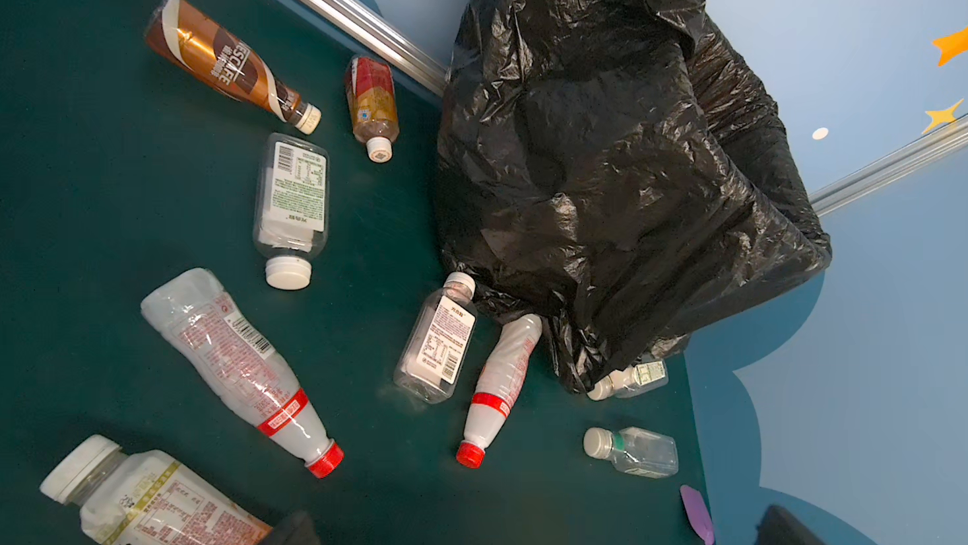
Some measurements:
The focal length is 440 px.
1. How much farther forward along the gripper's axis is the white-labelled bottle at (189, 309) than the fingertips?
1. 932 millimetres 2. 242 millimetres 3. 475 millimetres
2
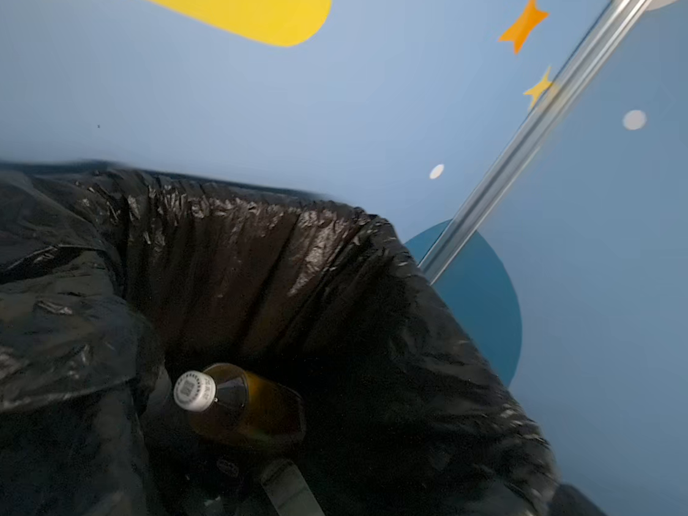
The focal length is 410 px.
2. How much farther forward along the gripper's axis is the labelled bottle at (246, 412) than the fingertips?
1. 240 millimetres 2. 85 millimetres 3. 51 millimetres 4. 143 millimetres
1
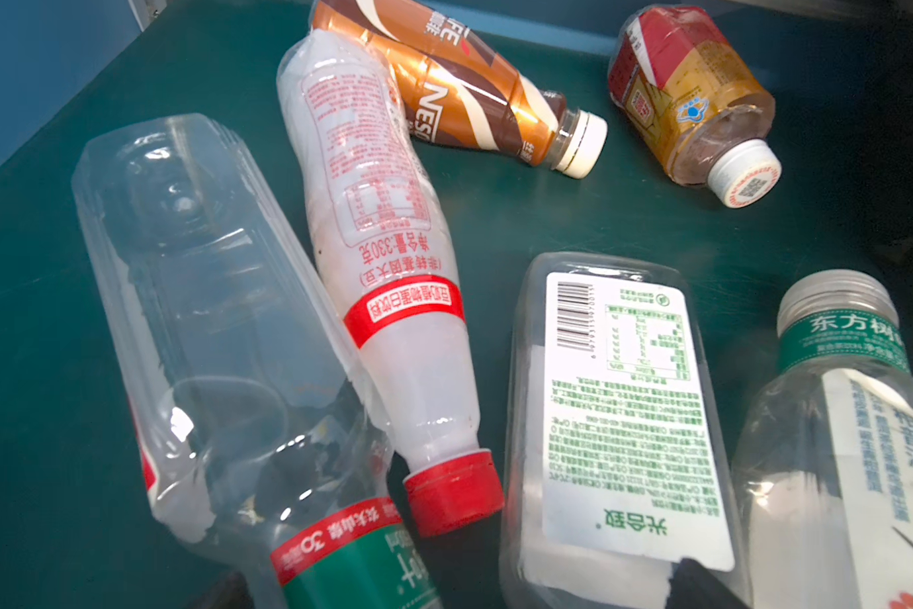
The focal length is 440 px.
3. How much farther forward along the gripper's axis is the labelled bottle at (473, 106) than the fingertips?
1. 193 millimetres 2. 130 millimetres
1
